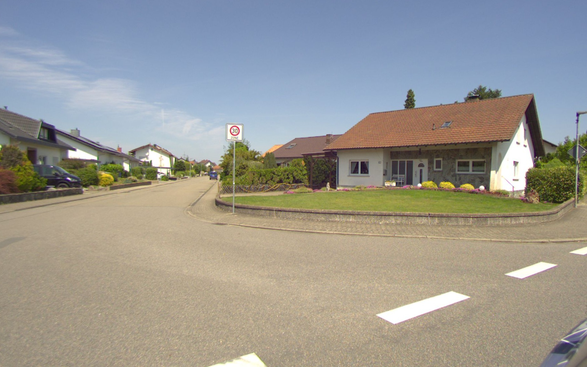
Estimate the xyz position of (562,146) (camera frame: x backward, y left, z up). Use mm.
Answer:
(-40697, -33334, 4349)

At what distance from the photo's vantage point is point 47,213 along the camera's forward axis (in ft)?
41.6

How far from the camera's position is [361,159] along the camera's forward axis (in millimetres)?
28350

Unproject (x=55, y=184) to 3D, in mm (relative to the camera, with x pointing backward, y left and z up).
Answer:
(-24281, 16851, -72)

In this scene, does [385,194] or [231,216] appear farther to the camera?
[385,194]

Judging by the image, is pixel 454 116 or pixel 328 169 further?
pixel 328 169

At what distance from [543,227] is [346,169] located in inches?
778

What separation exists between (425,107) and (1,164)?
30974mm

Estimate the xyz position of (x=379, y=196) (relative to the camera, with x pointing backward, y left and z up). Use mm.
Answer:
(-19443, -5014, -715)

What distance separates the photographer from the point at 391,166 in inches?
1089

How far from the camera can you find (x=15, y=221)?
34.7ft

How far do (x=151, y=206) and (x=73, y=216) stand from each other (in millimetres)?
4426

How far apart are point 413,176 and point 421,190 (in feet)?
17.2

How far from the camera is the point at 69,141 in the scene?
48388 millimetres

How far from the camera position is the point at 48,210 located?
13.9 m

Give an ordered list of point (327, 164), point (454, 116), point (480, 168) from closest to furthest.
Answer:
point (480, 168)
point (454, 116)
point (327, 164)

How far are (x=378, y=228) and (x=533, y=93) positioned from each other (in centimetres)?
2406

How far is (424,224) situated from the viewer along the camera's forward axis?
9783mm

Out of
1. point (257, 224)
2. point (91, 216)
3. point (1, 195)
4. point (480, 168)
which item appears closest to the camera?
point (257, 224)

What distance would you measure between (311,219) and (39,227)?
7.54 m

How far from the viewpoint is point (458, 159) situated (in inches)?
948

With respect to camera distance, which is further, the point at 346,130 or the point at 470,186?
the point at 346,130

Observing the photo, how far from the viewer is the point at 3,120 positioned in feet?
106
